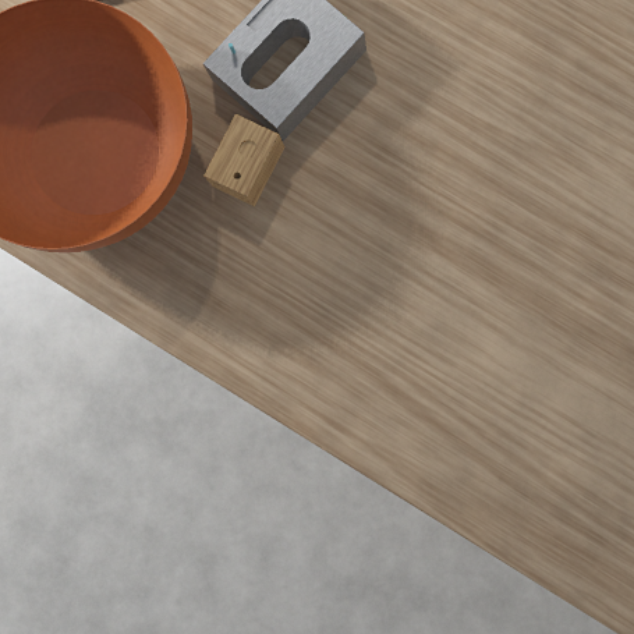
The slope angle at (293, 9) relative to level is 0°.
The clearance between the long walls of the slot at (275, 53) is 3.8 cm.
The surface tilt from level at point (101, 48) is 53°.
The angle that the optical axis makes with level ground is 81°.
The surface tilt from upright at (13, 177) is 49°.
